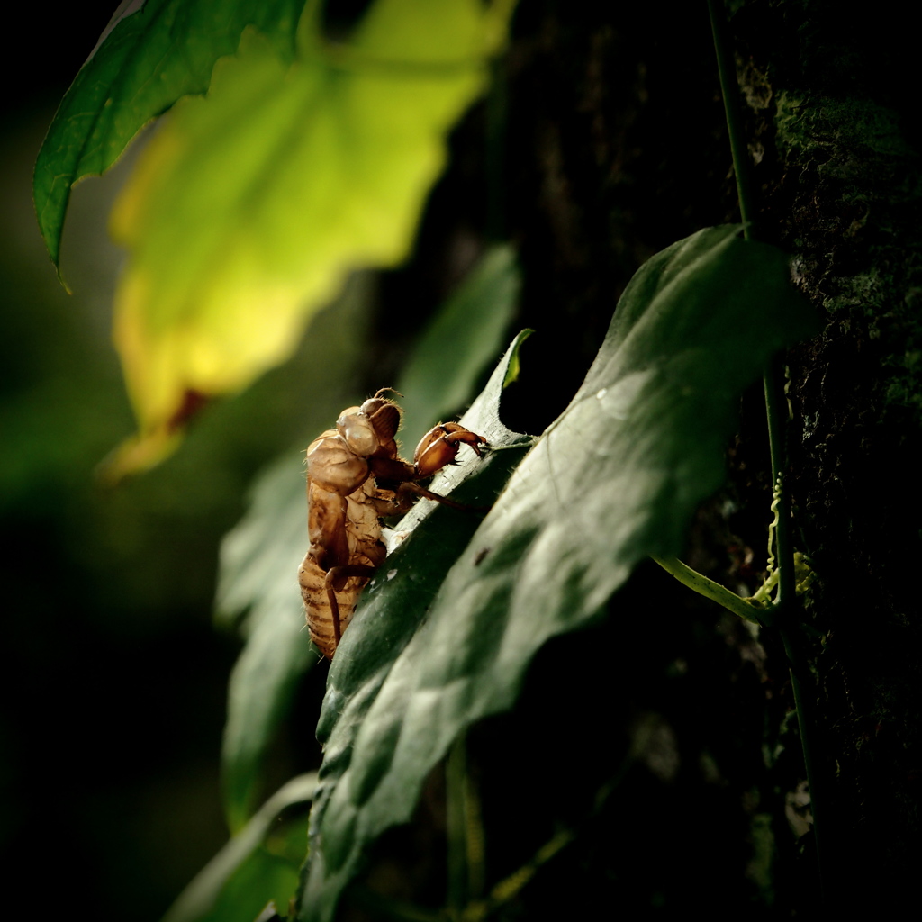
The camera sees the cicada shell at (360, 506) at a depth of 126 mm.
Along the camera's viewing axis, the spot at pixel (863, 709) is 99 mm out.
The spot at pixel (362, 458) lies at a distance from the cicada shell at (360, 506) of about 8 mm.
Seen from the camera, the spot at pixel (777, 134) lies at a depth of 108 mm.
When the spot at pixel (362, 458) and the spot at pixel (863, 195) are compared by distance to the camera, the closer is the spot at pixel (863, 195).
